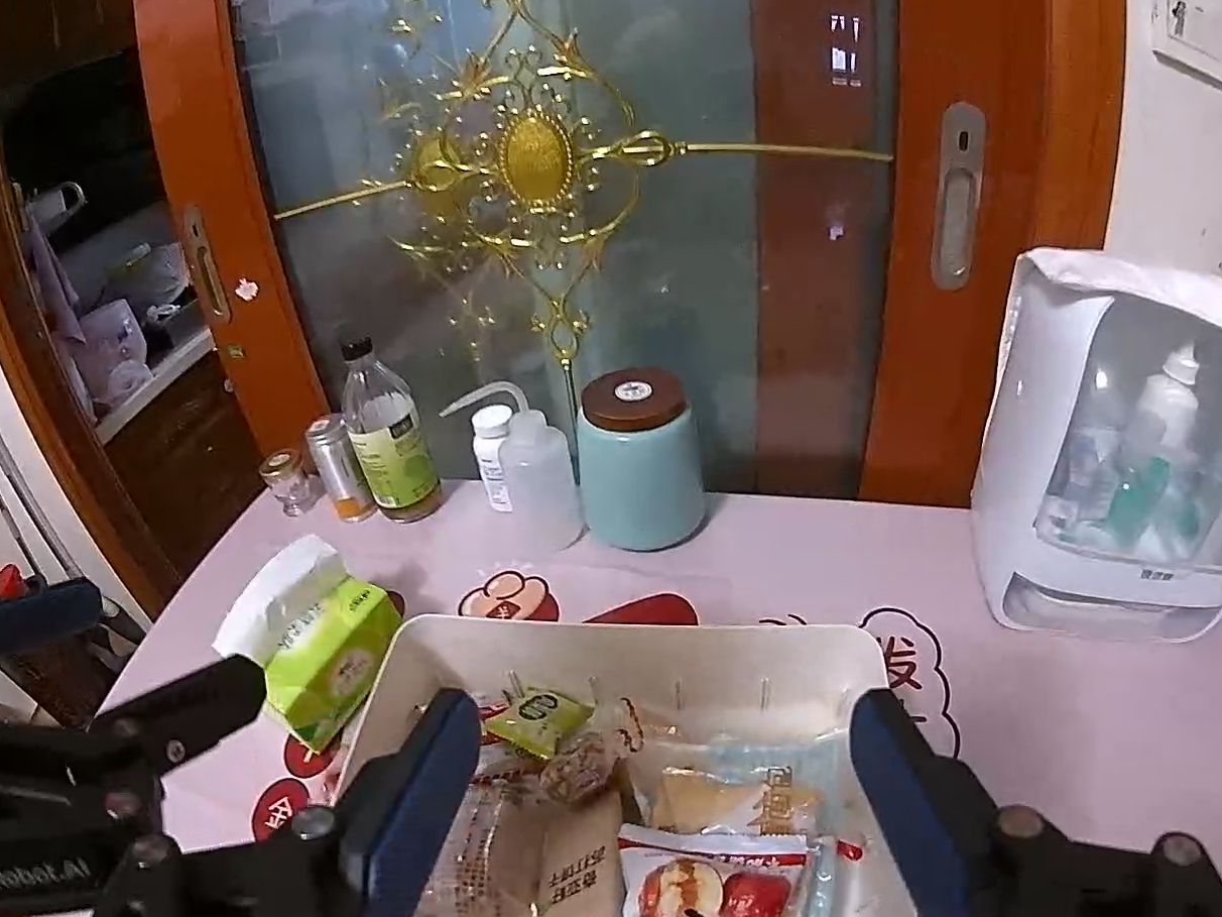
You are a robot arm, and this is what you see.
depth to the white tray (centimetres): 40
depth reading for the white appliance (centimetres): 32
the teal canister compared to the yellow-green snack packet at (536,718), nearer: yellow-green snack packet
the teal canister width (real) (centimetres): 10
